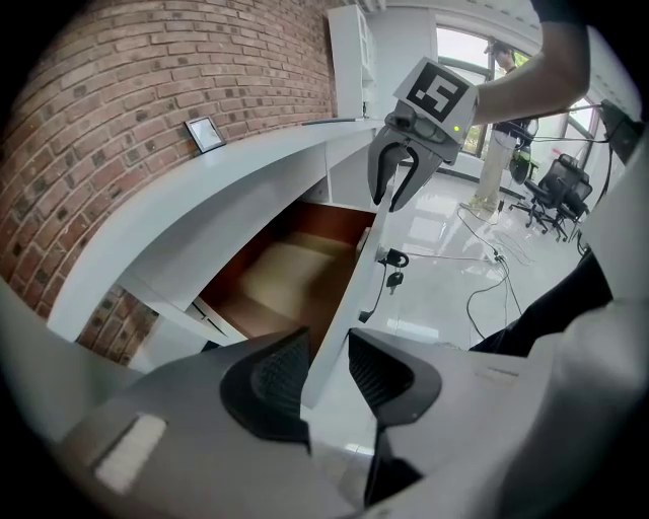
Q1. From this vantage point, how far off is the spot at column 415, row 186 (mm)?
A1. About 179 millimeters

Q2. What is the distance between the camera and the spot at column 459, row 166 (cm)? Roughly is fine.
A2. About 186 centimeters

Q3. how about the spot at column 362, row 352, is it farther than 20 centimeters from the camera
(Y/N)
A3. N

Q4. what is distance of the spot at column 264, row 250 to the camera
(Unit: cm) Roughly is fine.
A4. About 35 centimeters

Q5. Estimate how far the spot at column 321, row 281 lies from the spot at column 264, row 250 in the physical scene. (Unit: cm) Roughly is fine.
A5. About 18 centimeters

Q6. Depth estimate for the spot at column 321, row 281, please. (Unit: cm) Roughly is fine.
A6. About 26 centimeters

